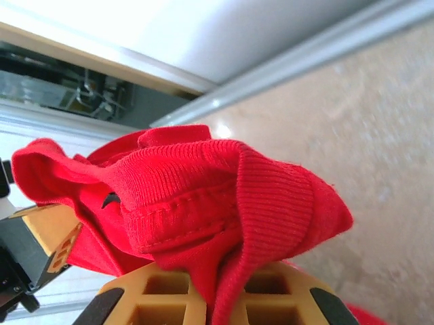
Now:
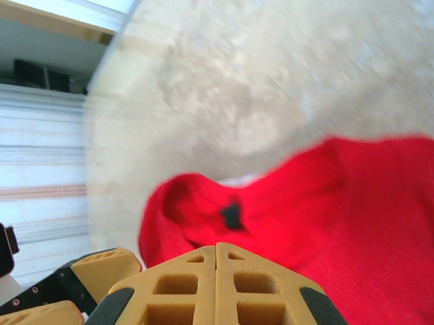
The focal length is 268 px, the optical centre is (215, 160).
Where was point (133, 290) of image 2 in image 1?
on the gripper
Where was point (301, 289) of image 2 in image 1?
on the gripper
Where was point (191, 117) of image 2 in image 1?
hidden
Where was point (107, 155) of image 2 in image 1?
hidden
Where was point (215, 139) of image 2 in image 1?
hidden
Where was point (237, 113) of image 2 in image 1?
[344, 274]
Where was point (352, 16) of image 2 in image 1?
out of view
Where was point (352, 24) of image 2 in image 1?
out of view
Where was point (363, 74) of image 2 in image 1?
out of view
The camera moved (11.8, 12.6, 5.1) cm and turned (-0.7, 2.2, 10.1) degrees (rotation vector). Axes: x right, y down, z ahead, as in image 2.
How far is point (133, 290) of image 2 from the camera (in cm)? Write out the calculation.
Match in image 1: it moves with the camera, so can't triangulate
Estimated depth ≈ 6.3 cm
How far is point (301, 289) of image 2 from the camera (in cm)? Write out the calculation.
Match in image 1: it moves with the camera, so can't triangulate
Estimated depth ≈ 6.3 cm
